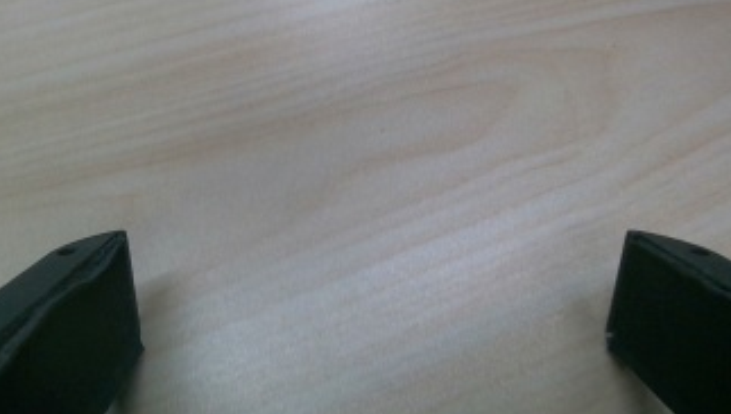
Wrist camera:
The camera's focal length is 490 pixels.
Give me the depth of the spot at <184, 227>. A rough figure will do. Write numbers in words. one hundred five millimetres
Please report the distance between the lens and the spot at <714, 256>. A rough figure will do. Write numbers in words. seventy-seven millimetres
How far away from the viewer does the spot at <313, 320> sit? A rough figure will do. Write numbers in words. ninety-nine millimetres
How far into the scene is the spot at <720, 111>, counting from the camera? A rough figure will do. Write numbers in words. one hundred thirty-two millimetres
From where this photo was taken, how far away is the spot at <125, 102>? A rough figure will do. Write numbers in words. one hundred twenty millimetres
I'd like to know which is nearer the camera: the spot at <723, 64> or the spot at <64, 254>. the spot at <64, 254>
